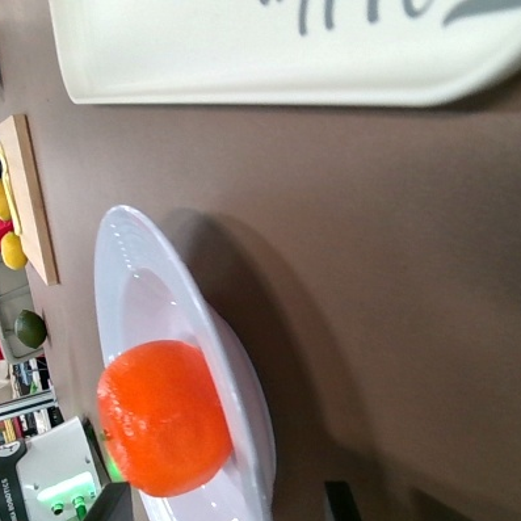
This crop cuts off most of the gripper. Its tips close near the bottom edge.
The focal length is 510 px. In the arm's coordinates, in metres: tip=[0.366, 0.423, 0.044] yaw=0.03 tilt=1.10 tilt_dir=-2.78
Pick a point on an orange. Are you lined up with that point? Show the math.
Orange: at (167, 417)
Spot straight below the gripper: (247, 493)
Error right in the picture ~ -0.059 m
Error up in the picture ~ -0.003 m
Picture right, in the arm's axes = (cos(yaw), sin(yaw)) = (cos(0.03), sin(0.03)) = (1.000, 0.030)
Picture up, in the arm's axes = (-sin(yaw), cos(yaw)) = (-0.030, 1.000)
Move = error right * picture right + error up * picture up = -0.059 * (1.000, 0.030) + (-0.003) * (-0.030, 1.000) = (-0.059, -0.005) m
Target = tip + move = (0.366, 0.423) + (-0.059, -0.005) = (0.307, 0.418) m
Length of the move = sqrt((-0.059)**2 + (-0.005)**2) = 0.059 m
Lined up (within 0.02 m)? 0.059 >= 0.02, so no
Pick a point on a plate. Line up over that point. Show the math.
Plate: at (137, 269)
Spot straight below the gripper: (247, 493)
Error right in the picture ~ -0.125 m
Error up in the picture ~ 0.041 m
Picture right, in the arm's axes = (cos(yaw), sin(yaw)) = (cos(0.03), sin(0.03)) = (1.000, 0.030)
Picture up, in the arm's axes = (-sin(yaw), cos(yaw)) = (-0.030, 1.000)
Move = error right * picture right + error up * picture up = -0.125 * (1.000, 0.030) + 0.041 * (-0.030, 1.000) = (-0.126, 0.037) m
Target = tip + move = (0.366, 0.423) + (-0.126, 0.037) = (0.240, 0.460) m
Length of the move = sqrt((-0.126)**2 + 0.037**2) = 0.131 m
Lined up already (within 0.02 m)? 0.131 >= 0.02, so no
